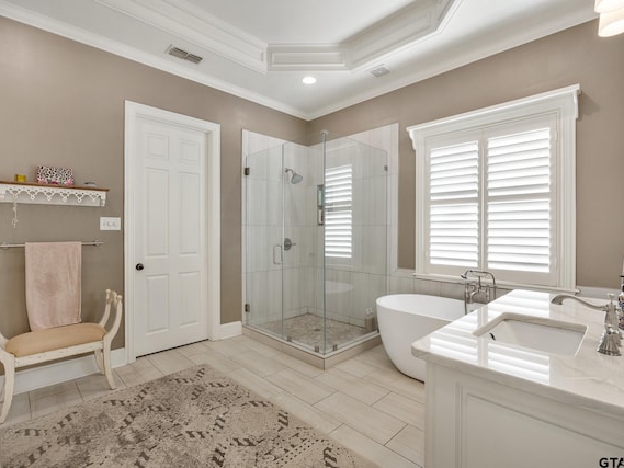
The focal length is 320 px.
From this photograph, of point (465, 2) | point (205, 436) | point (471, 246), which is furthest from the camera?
point (471, 246)

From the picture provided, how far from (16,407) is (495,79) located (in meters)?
4.55

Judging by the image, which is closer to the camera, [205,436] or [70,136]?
[205,436]

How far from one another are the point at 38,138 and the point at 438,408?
316 centimetres

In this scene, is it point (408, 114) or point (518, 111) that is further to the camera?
point (408, 114)

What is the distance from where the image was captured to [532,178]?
2677mm

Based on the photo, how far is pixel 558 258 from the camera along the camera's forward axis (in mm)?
2568

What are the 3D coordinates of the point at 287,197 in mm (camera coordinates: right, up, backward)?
(-273, 401, -3546)

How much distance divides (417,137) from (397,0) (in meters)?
1.24

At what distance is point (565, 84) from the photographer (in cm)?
255

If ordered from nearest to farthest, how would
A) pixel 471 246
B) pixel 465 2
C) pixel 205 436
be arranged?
pixel 205 436 < pixel 465 2 < pixel 471 246

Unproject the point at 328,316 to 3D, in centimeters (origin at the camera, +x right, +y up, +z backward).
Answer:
(16, -81, -315)

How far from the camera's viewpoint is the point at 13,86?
2320 mm

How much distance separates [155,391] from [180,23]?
298cm

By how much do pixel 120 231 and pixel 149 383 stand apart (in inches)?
52.2

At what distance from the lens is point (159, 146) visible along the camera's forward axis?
3162mm

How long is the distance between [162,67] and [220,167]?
1092 millimetres

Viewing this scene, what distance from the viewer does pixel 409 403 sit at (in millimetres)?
2295

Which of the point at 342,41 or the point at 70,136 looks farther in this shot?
the point at 342,41

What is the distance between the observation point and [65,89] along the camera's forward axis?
255 cm

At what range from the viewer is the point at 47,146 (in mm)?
2463

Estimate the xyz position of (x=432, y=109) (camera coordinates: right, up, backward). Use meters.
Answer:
(1.22, 1.27, -3.29)

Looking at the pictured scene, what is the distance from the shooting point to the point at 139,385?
250 cm
